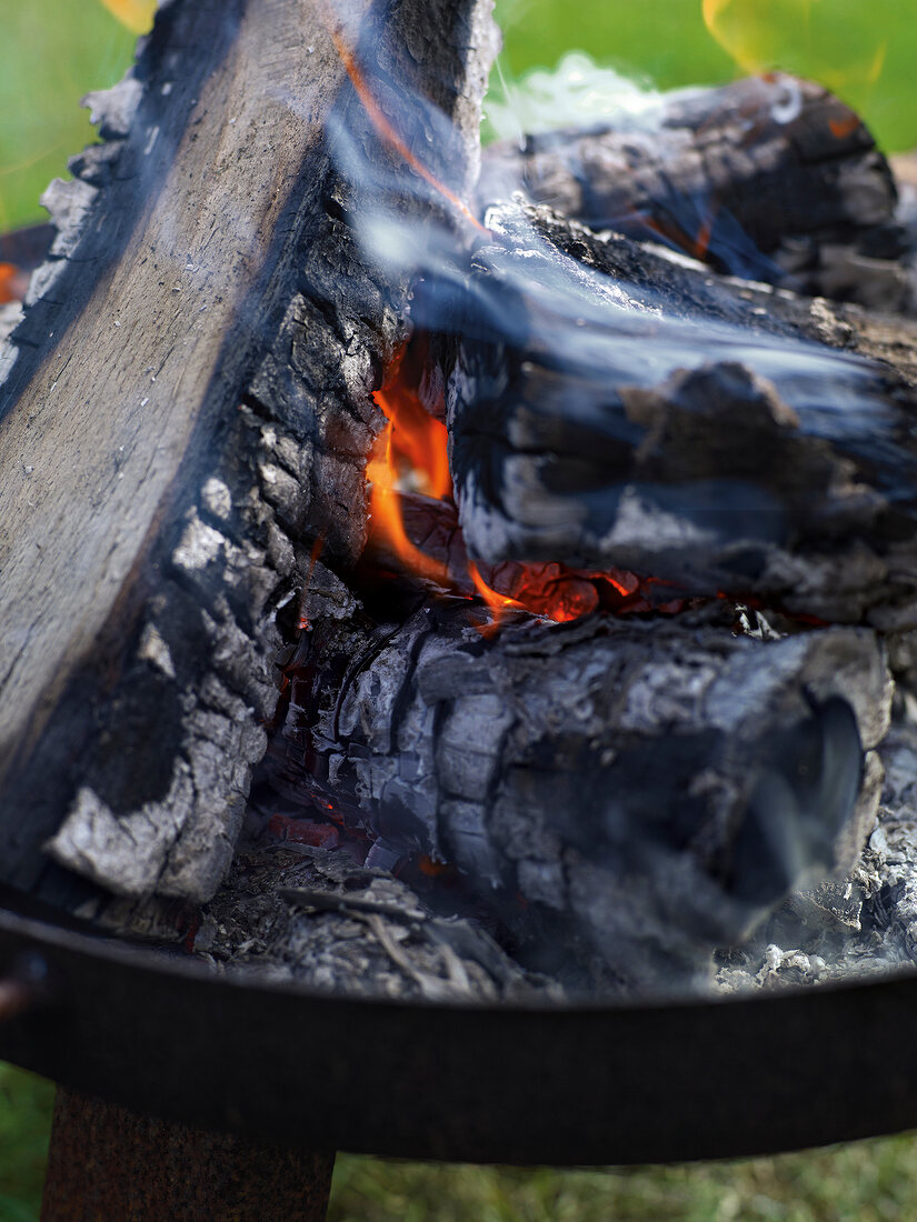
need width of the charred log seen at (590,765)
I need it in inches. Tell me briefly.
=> 4.2 inches
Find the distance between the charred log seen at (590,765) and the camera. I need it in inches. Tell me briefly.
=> About 12.4 inches from the camera.
